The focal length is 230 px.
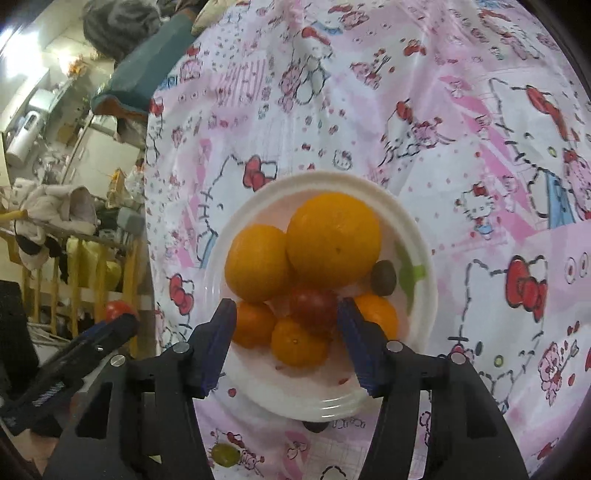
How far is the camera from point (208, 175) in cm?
25.8

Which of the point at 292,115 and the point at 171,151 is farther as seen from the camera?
the point at 171,151

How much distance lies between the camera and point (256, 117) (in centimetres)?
24.9

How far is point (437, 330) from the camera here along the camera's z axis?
0.382ft

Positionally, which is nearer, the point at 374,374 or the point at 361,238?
the point at 374,374

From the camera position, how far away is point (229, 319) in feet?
0.348

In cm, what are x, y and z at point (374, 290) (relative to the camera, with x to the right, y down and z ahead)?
(5.8, 2.9, 14.0)

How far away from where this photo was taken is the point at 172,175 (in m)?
0.304

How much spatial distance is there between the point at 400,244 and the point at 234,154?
209mm

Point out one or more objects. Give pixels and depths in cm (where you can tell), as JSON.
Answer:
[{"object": "small red tomato", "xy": [313, 307], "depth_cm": 13.8}, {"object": "white plate", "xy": [260, 195], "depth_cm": 20.2}, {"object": "green grape", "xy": [224, 454]}, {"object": "dark small fruit", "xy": [316, 427], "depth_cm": 14.0}]

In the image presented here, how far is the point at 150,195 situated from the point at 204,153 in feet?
0.557

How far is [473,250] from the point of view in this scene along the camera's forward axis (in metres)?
0.110

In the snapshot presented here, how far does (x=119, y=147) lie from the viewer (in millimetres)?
1801

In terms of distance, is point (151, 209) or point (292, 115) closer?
point (292, 115)

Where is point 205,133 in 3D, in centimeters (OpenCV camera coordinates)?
(-11.2, -15.6, 27.4)

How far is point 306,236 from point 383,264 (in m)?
0.055

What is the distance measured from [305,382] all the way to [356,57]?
0.339 meters

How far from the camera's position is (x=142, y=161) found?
6.247ft
